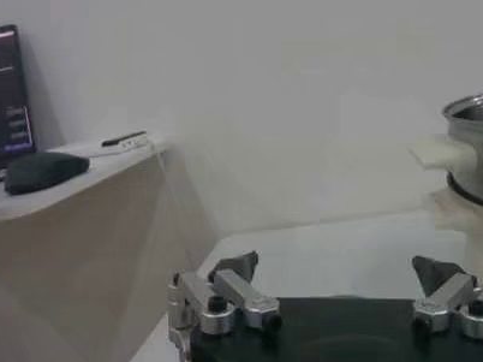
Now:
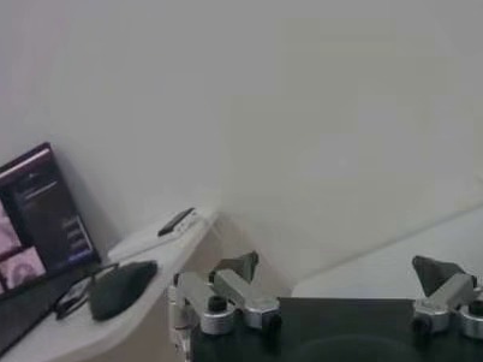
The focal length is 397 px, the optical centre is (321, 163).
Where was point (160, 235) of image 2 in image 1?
[104, 145]
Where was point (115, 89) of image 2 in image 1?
out of view
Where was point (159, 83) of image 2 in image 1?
[145, 0]
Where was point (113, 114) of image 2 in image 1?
[91, 17]
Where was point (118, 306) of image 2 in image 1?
[33, 183]
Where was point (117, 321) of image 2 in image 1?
[28, 197]
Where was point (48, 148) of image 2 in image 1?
[14, 31]
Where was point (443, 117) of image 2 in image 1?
[406, 111]
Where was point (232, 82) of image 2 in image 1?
[217, 19]
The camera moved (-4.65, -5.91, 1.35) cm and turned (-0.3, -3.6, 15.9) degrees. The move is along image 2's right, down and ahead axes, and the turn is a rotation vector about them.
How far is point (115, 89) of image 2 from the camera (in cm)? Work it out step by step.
In image 1: out of view, so can't triangulate
Depth ≈ 70.4 cm
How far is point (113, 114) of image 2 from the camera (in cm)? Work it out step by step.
In image 1: (91, 17)
Lens distortion: small
Without the rotation = (91, 17) rotated by (0.3, 3.6, -15.9) degrees = (93, 83)
Shift in y = 83 − 114 = -31 px
Pixels from centre = 83 − 163 = -80 px
Depth = (focal length × move down − pixels from centre × move ahead) / shift = (397 × (-5.91) − (-80) × 1.35) / (-31) = (-2346.27 − (-108)) / (-31) = -2238.27 / (-31) = 72.2 cm
